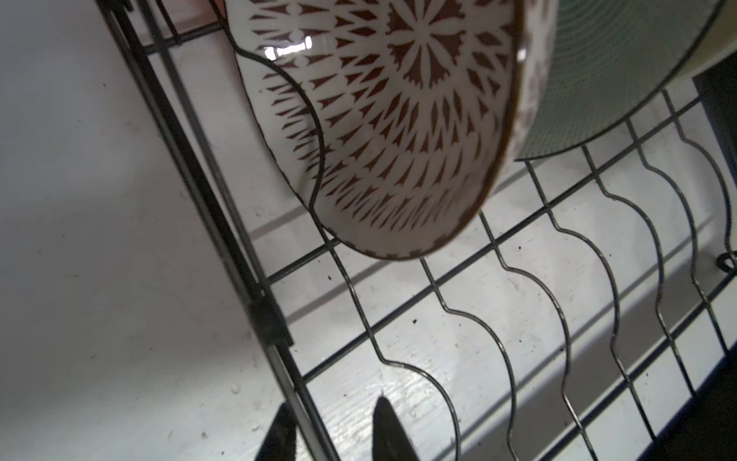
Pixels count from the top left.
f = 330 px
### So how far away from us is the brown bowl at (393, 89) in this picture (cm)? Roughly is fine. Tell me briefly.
Looking through the camera, the brown bowl at (393, 89) is about 12 centimeters away.

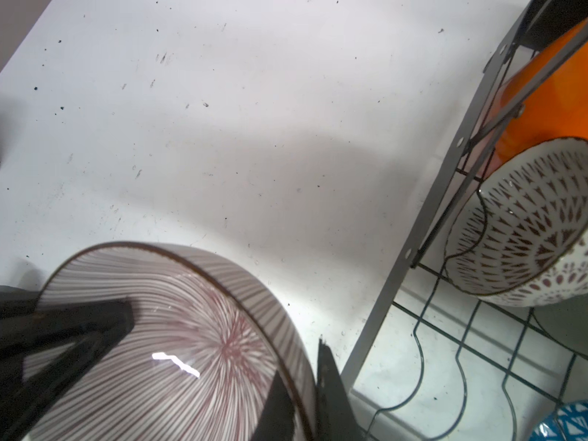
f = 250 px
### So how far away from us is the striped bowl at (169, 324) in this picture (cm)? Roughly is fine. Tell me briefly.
Looking through the camera, the striped bowl at (169, 324) is about 13 centimeters away.

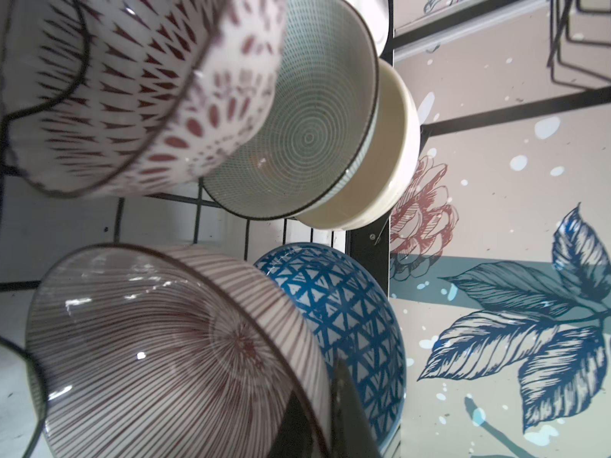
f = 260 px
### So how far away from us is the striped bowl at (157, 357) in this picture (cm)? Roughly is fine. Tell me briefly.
Looking through the camera, the striped bowl at (157, 357) is about 13 centimeters away.

